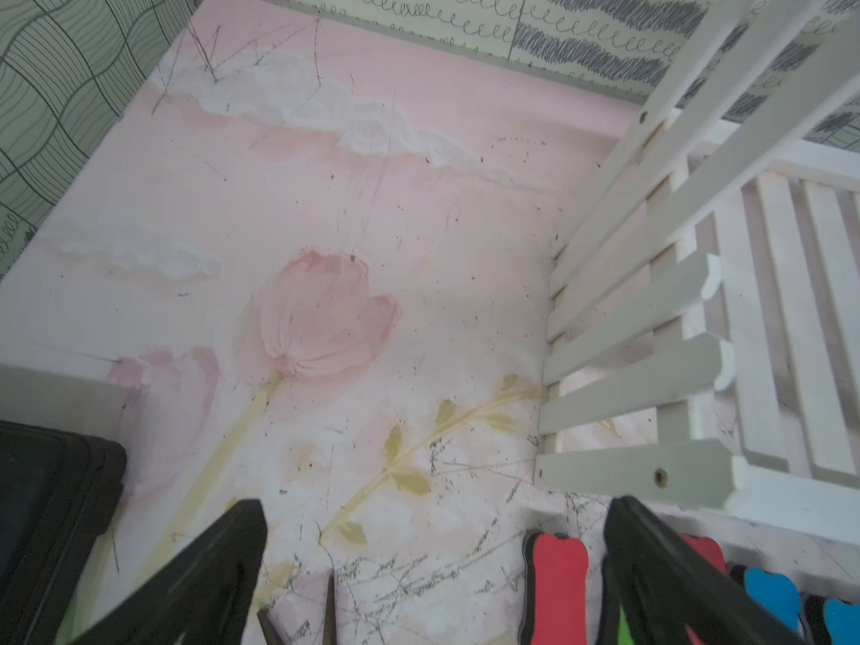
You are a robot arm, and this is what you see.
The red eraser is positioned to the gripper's right.
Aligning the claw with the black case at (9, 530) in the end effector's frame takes 20.8 cm to the left and 8.0 cm down.
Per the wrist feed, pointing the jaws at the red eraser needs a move down.
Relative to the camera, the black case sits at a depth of 17.6 cm.
